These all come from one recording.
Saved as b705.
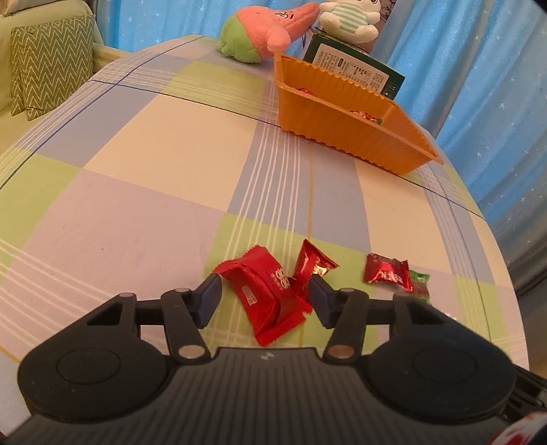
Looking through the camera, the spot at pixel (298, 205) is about 24.8 centimetres away.
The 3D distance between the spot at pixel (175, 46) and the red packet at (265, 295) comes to 56.2 centimetres.
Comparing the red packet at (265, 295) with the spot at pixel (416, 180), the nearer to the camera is the red packet at (265, 295).
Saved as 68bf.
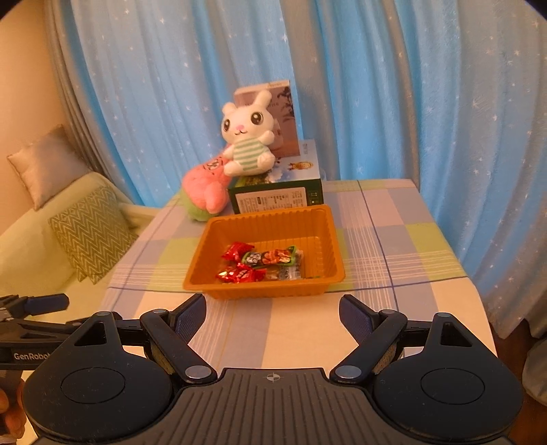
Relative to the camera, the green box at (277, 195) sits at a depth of 53.5 centimetres.
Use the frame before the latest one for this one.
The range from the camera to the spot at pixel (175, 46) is 45.4 centimetres.
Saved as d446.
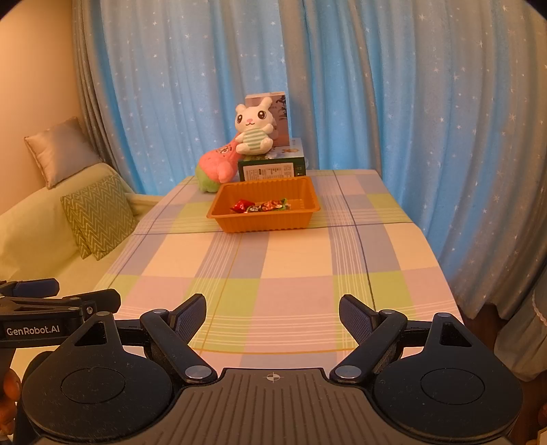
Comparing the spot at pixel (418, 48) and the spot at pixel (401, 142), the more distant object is the spot at pixel (401, 142).
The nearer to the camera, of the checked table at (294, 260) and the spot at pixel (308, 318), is the spot at pixel (308, 318).
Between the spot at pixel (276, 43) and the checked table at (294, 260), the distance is 85.0 centimetres.
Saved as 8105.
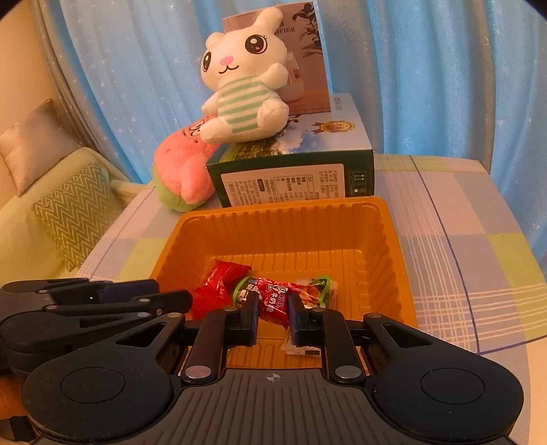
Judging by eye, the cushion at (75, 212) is 86.6 centimetres from the camera.
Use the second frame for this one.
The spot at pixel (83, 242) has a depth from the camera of 100.7 centimetres.
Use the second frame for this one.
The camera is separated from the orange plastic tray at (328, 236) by 47.5 centimetres.
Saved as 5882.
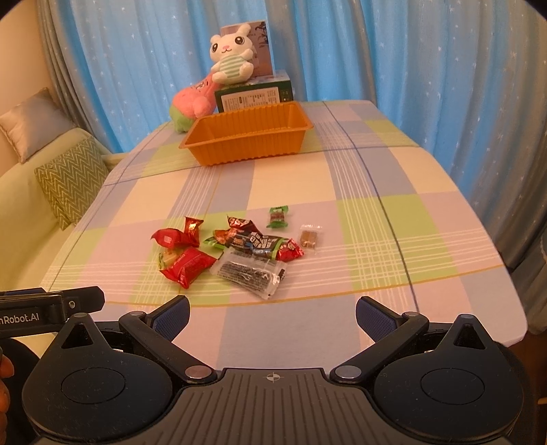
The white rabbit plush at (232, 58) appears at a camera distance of 54.9 centimetres.
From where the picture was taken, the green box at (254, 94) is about 58.8 centimetres away.
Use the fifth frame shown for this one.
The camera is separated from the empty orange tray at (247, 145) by 48.9 centimetres.
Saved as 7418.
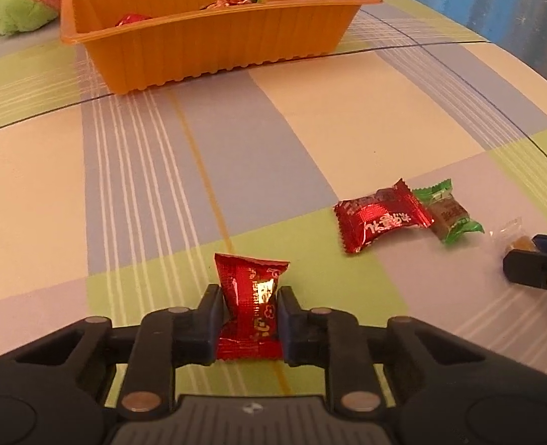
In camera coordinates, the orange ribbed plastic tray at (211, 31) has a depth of 24.9 centimetres.
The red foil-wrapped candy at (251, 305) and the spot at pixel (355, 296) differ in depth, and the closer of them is the red foil-wrapped candy at (251, 305).
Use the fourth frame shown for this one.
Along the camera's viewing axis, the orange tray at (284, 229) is 32.1 centimetres out.
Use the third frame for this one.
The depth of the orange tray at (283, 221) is 61.5 centimetres.
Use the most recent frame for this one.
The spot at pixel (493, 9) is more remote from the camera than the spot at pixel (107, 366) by 69.9 centimetres.
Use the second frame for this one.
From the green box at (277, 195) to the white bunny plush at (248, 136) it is 13.8 centimetres.
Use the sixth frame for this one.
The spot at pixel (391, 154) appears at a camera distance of 24.9 centimetres.
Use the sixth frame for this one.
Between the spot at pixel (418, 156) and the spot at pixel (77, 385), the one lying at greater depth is the spot at pixel (418, 156).
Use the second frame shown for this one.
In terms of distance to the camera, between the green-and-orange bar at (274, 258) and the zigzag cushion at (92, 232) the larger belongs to the zigzag cushion.
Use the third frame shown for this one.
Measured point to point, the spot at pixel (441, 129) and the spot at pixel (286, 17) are 69.5 centimetres apart.
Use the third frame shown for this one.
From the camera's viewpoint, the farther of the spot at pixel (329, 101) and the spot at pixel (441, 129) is the spot at pixel (329, 101).
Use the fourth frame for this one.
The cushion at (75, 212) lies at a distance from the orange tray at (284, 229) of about 103.3 centimetres.
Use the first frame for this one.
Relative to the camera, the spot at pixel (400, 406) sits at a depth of 3.7 centimetres.
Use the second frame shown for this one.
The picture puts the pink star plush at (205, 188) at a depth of 62.2 centimetres.
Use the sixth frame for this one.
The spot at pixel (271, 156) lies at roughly 24.0 centimetres from the camera.
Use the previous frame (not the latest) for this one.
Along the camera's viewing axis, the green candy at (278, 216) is 36.8 centimetres out.
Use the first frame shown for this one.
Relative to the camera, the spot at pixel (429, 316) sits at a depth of 7.2 centimetres.
